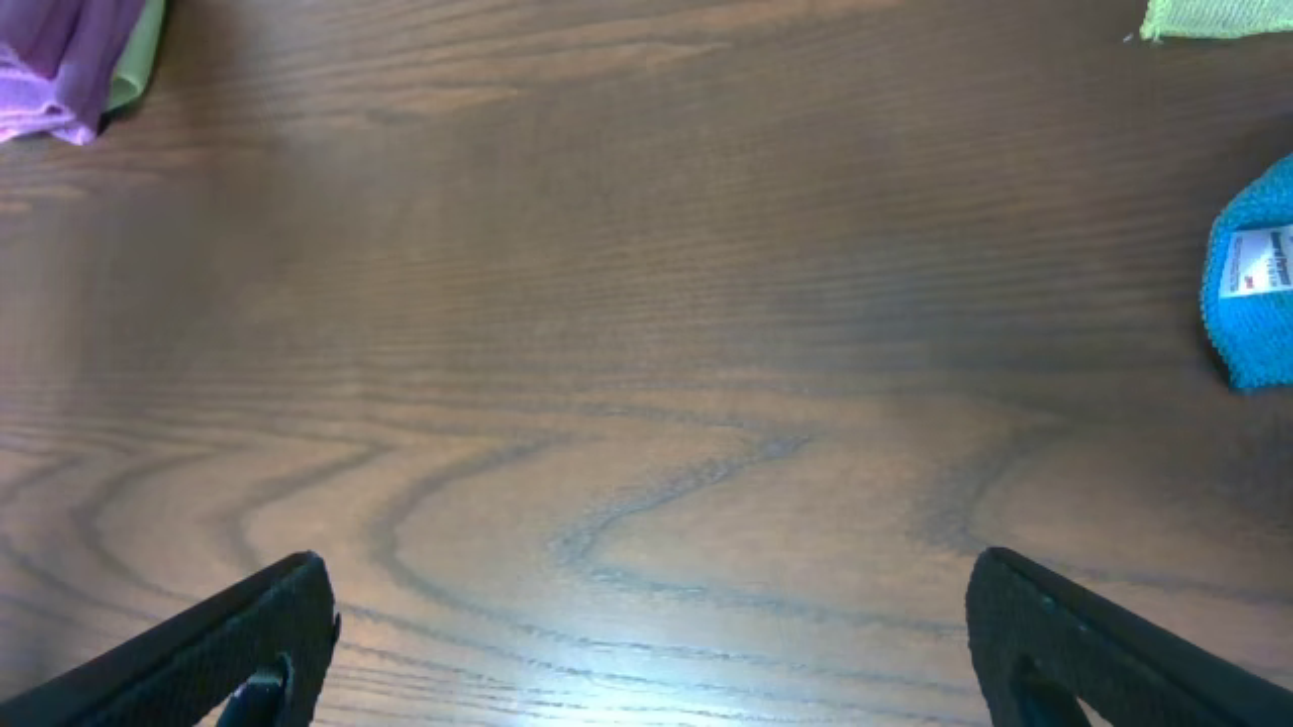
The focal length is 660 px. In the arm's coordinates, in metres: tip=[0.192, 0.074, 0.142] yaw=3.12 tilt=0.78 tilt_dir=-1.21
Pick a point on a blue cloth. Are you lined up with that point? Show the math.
Blue cloth: at (1245, 322)
Where the gripper would land if lowered straight down: (790, 572)
Offset right in the picture ≈ 0.145 m
Offset up in the picture ≈ 0.076 m
Picture right, in the arm's axes = (cos(yaw), sin(yaw)) = (cos(3.12), sin(3.12)) = (-1.000, 0.022)
Picture up, in the arm's axes = (-sin(yaw), cos(yaw)) = (-0.022, -1.000)
Move = offset right × picture right + offset up × picture up = 0.145 × (-1.000, 0.022) + 0.076 × (-0.022, -1.000) = (-0.147, -0.073) m
Goal = tip + move = (0.192, 0.074) + (-0.147, -0.073) = (0.045, 0.001) m
Length of the move = √((-0.147)² + (-0.073)²) = 0.164 m
Lined up (within 0.02 m)? 0.164 ≥ 0.02, so no
